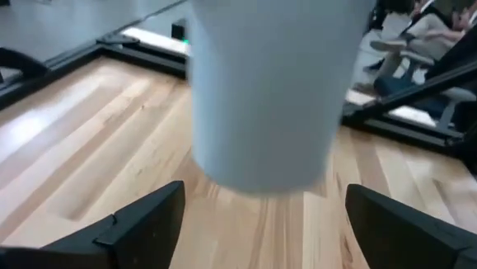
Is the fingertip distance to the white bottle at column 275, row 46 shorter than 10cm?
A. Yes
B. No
A

